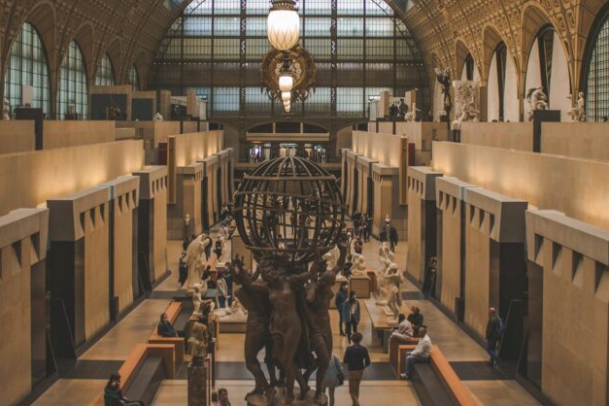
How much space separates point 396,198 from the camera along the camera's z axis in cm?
3483

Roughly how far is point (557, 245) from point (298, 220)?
5.24 meters

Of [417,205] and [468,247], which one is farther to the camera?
[417,205]

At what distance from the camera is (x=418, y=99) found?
68929mm

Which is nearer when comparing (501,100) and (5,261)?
(5,261)

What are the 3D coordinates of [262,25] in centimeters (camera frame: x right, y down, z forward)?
(-319, -1356, 6872)

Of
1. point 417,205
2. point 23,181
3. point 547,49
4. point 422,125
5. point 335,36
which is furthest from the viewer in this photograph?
point 335,36

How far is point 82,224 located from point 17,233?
162 inches

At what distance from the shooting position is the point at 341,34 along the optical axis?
228 ft

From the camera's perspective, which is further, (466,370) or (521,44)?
(521,44)

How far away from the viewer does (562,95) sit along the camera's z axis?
40652 mm

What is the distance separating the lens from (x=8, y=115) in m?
35.2

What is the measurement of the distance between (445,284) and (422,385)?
8812mm

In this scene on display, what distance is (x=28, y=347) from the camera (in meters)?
15.3

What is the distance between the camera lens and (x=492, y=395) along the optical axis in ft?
51.2

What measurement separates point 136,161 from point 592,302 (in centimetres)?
1852

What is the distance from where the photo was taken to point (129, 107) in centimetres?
4233

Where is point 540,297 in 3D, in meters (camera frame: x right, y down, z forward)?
(4.09, 1.64, 15.56)

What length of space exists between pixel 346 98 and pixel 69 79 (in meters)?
25.1

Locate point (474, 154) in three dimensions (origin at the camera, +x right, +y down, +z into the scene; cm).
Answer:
(436, -123, 2292)

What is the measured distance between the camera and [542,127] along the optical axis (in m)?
20.2

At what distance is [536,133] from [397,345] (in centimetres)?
626

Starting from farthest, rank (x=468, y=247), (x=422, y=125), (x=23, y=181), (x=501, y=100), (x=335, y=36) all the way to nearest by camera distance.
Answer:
(x=335, y=36), (x=501, y=100), (x=422, y=125), (x=468, y=247), (x=23, y=181)
